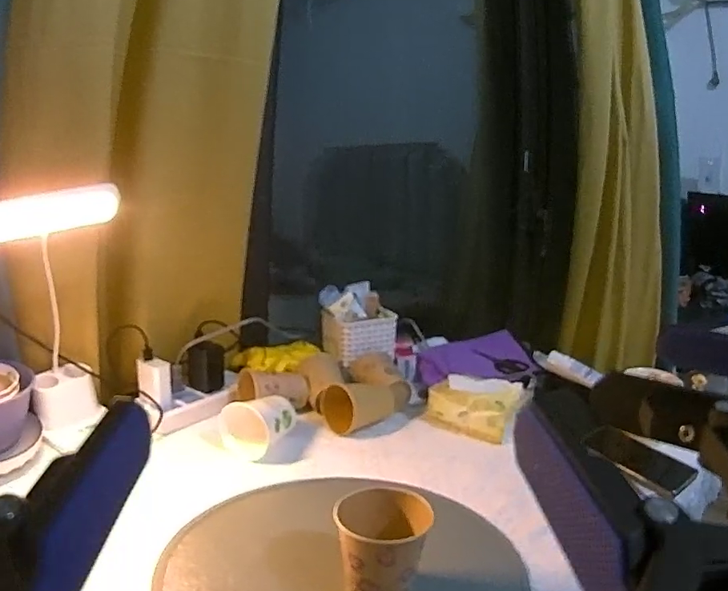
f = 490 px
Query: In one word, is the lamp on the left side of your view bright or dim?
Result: Bright
Query: Can you tell how far the spot at pixel <10, 310> is from the camera in inches?
Result: The distance between the lens and the spot at pixel <10, 310> is 19.6 in.
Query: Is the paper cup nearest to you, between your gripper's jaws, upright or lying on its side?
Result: Standing upright
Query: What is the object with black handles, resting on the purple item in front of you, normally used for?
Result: It is a pair of scissors, normally used for cutting things such as paper.
Query: Would you say the spot at pixel <340, 419> is behind the spot at pixel <368, 117>, depth-wise, from the camera's view? Return a boolean.
Result: false
Query: Compare the depth of the spot at pixel <287, 340> and the brown paper cup @ <382, 548>. Which is farther?
Result: When the spot at pixel <287, 340> and the brown paper cup @ <382, 548> are compared by camera distance, the farther is the spot at pixel <287, 340>.
